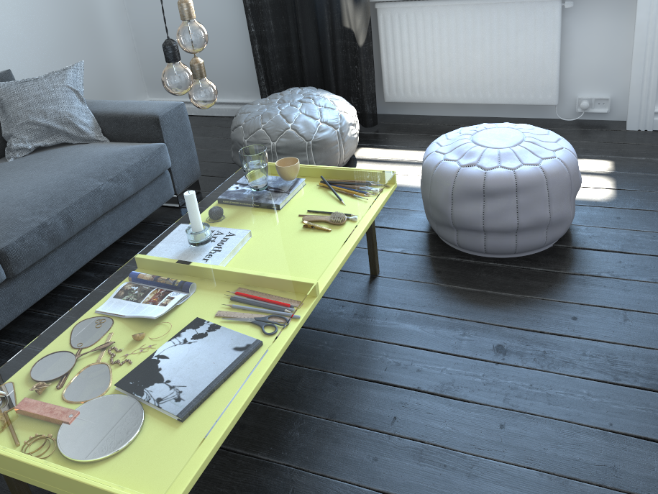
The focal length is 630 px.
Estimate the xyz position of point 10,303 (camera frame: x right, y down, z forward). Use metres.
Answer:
(-1.12, 0.19, 2.25)

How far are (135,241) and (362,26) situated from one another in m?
1.67

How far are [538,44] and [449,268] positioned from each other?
1.58 m

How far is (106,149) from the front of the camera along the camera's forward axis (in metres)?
2.81

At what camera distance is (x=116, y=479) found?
10339 mm

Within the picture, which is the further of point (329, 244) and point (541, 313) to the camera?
point (329, 244)

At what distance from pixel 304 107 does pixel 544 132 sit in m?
1.17

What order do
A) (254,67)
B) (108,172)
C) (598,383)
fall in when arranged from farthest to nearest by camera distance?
(254,67)
(108,172)
(598,383)

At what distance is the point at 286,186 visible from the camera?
11.9 metres

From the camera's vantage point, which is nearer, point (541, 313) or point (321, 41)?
point (541, 313)

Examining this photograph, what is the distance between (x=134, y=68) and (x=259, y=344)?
7.36 metres

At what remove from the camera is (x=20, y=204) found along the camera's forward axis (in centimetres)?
237

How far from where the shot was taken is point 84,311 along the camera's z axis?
39.5 ft

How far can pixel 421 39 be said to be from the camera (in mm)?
3483

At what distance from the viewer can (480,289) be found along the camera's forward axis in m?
2.26

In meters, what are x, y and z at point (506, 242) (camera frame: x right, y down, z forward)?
(0.65, -0.02, 2.33)

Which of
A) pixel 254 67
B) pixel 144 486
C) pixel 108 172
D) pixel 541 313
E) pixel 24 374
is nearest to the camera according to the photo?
pixel 541 313

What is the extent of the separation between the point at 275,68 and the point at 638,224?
2.20m

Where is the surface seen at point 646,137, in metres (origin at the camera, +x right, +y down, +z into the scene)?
(1.60, -0.55, 3.17)

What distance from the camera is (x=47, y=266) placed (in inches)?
93.3

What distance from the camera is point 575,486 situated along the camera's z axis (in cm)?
156

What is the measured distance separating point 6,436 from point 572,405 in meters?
10.9

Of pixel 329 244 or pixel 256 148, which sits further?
pixel 329 244
